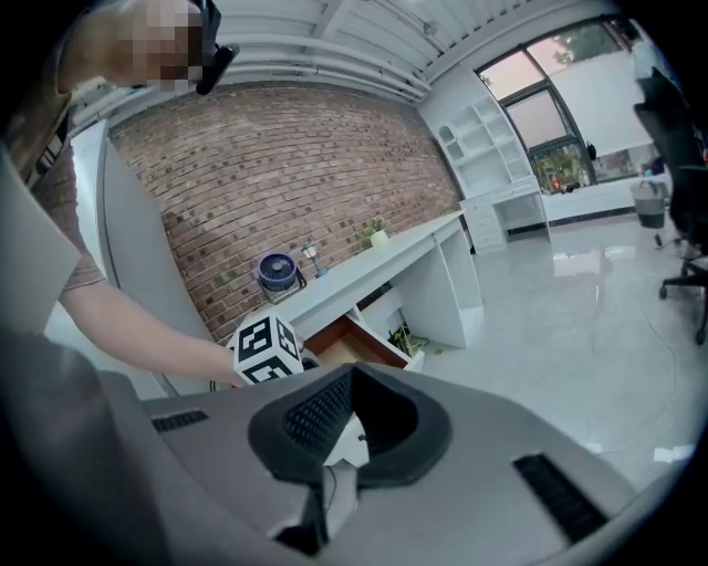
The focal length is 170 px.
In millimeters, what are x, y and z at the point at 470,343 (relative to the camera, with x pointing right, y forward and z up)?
(724, 867, -377)

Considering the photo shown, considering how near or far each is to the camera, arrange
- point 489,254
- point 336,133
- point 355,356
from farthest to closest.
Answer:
1. point 489,254
2. point 336,133
3. point 355,356

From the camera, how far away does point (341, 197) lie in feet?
3.63

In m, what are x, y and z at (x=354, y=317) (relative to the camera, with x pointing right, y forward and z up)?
(0.007, 0.498, -0.109)

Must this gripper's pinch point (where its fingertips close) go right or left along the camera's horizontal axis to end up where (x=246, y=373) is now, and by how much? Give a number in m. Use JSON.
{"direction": "left", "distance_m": 0.116}

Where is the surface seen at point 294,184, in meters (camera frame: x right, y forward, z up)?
(-0.364, 0.944, 0.621)

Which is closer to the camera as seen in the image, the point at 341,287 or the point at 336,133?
the point at 341,287

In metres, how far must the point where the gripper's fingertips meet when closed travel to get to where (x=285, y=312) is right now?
0.37

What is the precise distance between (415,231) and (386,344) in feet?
2.13

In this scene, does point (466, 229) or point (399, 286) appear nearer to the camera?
point (399, 286)

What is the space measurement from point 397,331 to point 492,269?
1247 mm

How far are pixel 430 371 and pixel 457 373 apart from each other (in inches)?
5.94

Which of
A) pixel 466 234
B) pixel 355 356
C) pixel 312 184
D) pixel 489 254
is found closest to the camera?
pixel 355 356

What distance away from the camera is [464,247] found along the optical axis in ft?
2.90

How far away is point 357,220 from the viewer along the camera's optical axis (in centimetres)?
116.5

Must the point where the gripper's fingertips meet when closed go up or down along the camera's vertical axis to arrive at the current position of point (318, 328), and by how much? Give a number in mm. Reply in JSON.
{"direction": "down", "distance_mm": 71}

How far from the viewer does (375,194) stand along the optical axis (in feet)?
4.16

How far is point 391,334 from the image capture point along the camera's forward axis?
1.15 m

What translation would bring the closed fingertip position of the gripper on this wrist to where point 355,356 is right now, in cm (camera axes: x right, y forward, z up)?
(1.7, 39.4, -18.2)

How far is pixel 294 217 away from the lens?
3.084 ft

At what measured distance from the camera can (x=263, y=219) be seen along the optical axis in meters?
0.85

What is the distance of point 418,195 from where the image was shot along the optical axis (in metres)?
1.56

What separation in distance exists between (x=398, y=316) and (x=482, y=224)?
166.7cm

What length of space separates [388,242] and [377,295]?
40.1 cm

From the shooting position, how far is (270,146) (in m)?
0.86

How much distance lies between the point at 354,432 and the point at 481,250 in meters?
2.43

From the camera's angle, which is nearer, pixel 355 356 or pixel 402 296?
pixel 355 356
